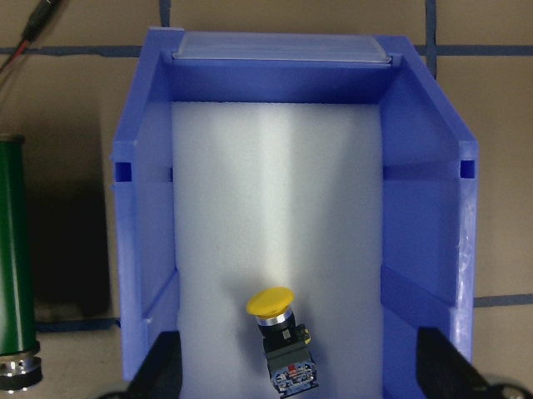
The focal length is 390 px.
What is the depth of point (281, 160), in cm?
32.1
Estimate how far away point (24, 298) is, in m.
0.275
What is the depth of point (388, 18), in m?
0.352
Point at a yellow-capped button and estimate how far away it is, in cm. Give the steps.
Position in the image: (271, 302)
Edge pixels: (247, 310), (293, 295)
Span in the image = √((293 − 247)² + (310 − 295)²) = 48 px
True span ≈ 3.8 cm
Depth = focal length × true span ÷ span in the image = 390 × 3.8 ÷ 48 = 30.9 cm
